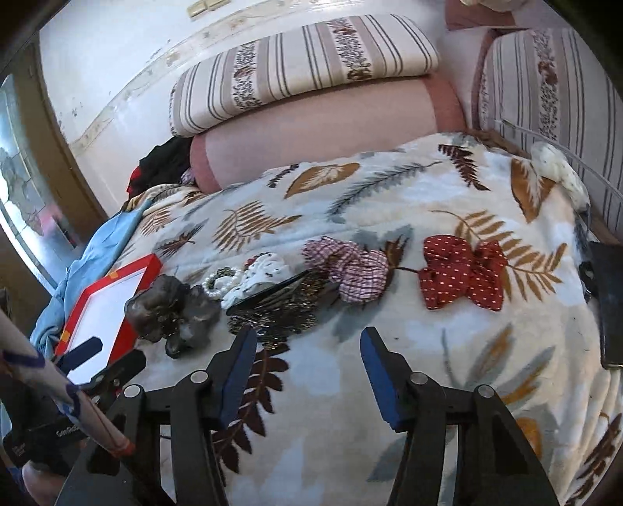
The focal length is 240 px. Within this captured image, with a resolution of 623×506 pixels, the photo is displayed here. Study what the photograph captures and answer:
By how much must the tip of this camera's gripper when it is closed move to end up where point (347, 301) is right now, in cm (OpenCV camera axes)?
(3.5, -0.7, 8.3)

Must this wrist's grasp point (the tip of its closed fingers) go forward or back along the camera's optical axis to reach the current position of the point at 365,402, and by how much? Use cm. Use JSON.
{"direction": "forward", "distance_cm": 2.1}

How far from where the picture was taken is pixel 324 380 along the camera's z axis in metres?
0.17

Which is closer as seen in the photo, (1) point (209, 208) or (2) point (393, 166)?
(2) point (393, 166)

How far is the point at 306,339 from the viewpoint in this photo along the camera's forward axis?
0.21 m

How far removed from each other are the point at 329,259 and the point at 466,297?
13.3 centimetres

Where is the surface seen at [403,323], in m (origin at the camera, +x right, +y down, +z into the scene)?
(0.082, 0.047, 0.190)

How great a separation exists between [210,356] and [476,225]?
0.34 m

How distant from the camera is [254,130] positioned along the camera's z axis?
0.54 m

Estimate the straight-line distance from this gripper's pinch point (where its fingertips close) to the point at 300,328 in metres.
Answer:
0.09

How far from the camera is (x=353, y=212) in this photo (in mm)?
327

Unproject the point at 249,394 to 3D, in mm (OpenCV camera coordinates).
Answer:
(-50, 108, 182)

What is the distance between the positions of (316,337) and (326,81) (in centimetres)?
53.3

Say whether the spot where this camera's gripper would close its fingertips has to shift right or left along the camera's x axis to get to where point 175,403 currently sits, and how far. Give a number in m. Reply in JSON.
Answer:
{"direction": "left", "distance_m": 0.044}

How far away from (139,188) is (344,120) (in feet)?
2.68

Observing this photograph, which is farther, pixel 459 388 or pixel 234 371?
pixel 459 388

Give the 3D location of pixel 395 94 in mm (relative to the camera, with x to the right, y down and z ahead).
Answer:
(215, -427, 442)

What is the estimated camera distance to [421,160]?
39.3 cm

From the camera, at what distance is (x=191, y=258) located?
0.37m

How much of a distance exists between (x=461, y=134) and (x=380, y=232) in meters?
0.43

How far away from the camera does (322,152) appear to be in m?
0.55

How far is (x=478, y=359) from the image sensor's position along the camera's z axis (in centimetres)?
13.8

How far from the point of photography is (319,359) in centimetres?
19.0

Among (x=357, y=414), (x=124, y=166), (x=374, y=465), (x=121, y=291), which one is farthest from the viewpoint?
(x=124, y=166)

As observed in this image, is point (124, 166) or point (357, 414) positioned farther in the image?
point (124, 166)

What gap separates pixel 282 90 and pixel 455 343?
22.86 inches

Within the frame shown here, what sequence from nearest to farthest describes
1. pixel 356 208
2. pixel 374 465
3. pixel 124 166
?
pixel 374 465 → pixel 356 208 → pixel 124 166
